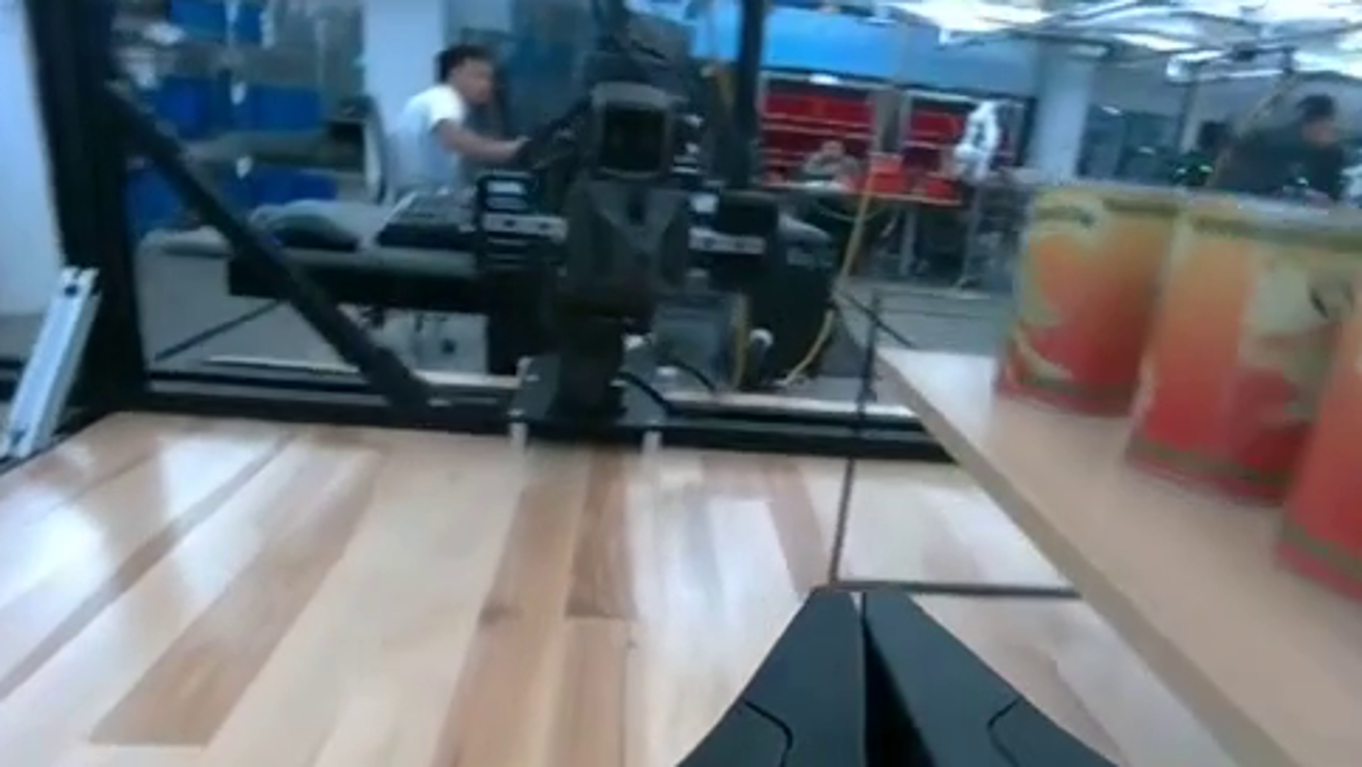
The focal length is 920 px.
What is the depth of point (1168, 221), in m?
0.396
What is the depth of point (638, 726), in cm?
41.5
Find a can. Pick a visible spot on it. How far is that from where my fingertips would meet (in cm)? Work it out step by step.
Where the fingertips would meet: pixel (839, 625), depth ≈ 10.9 cm
Can: pixel (1101, 226), depth ≈ 39.6 cm
Ahead = object depth - fingertip depth = 39.6 - 10.9 = 28.7 cm
Right of the fingertips ≈ 14.2 cm
Down from the fingertips ≈ -12.4 cm
Straight-line distance = sqrt(ahead^2 + right^2 + down^2) = sqrt(28.7^2 + 14.2^2 + (-12.4)^2) = 34.3 cm
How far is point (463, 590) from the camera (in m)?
0.514
